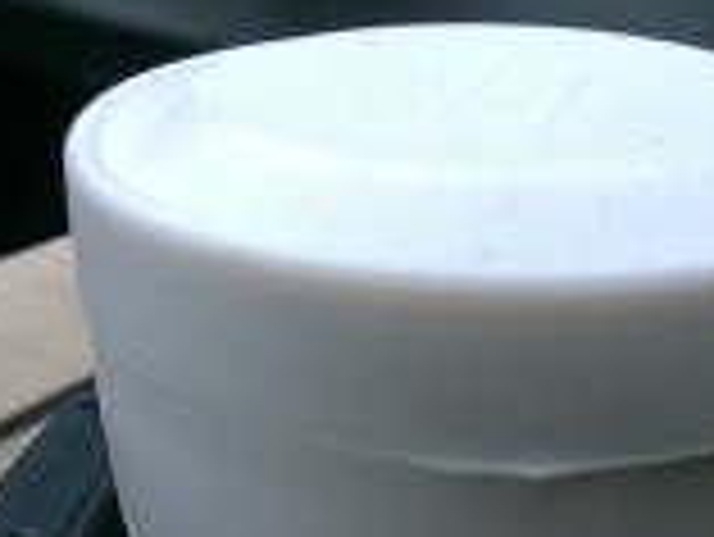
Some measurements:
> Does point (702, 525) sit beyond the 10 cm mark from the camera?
nope
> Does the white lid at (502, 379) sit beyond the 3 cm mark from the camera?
yep
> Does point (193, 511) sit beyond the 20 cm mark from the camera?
nope
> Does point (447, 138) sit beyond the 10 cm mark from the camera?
nope
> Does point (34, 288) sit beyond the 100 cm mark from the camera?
nope
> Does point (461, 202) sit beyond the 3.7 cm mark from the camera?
yep
